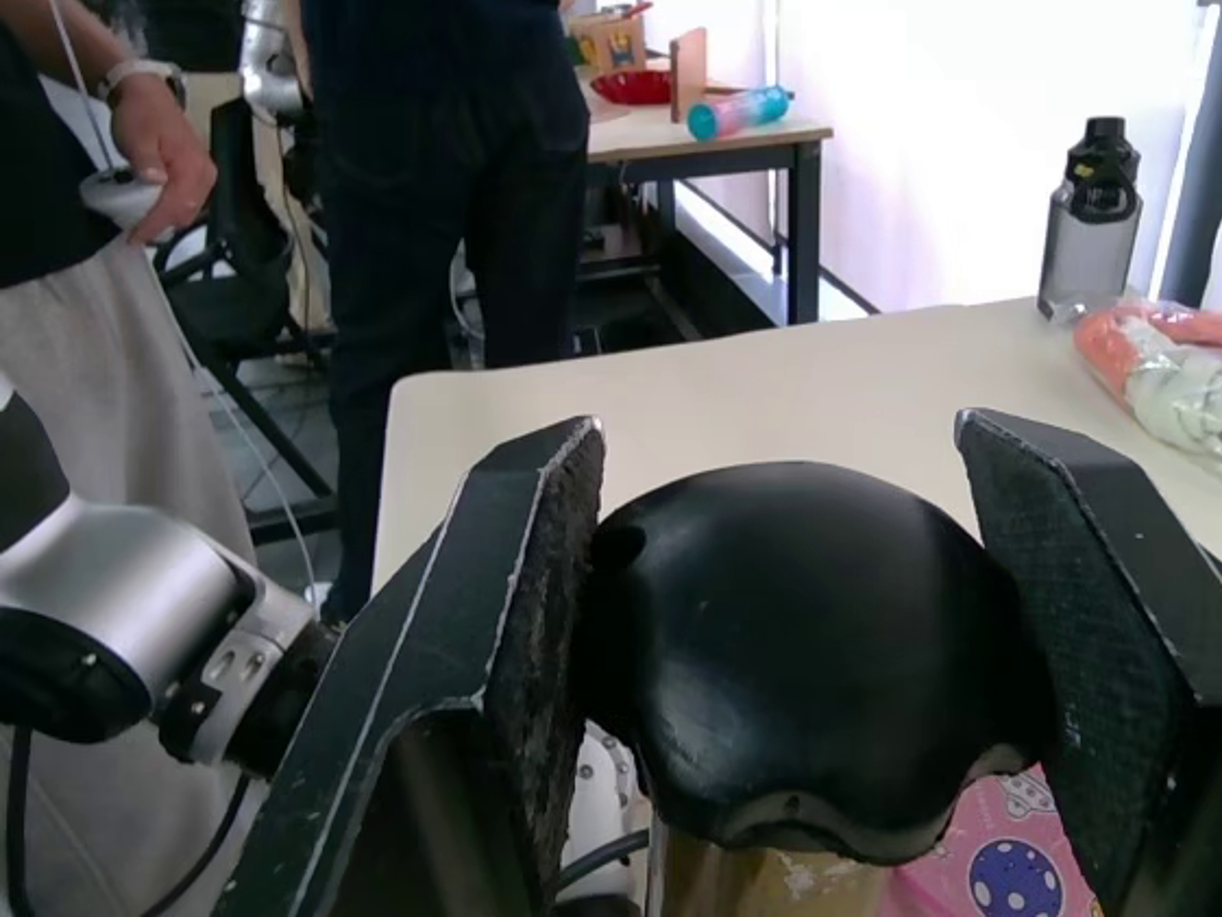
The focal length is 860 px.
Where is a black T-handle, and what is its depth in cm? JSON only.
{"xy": [796, 669], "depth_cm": 7.0}
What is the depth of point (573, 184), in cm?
125.2
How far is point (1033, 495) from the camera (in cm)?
7.8
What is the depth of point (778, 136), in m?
1.50
